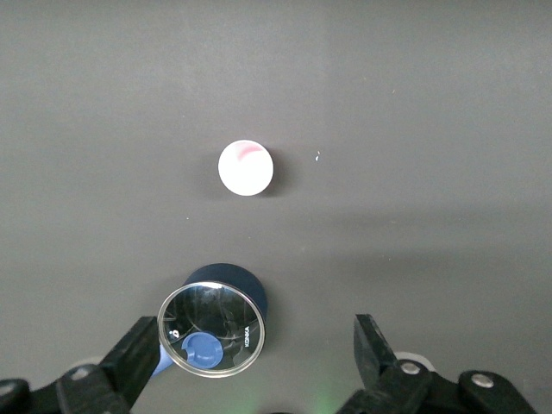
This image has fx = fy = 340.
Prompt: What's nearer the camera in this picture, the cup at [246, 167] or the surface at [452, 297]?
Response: the cup at [246, 167]

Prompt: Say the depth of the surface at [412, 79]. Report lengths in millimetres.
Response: 491 millimetres

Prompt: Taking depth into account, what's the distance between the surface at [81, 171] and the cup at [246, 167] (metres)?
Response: 0.298 metres

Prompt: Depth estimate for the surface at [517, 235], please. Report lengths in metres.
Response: 0.538 metres

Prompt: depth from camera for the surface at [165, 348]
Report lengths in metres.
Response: 0.532 metres

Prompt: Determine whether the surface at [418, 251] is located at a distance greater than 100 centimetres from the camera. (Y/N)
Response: N

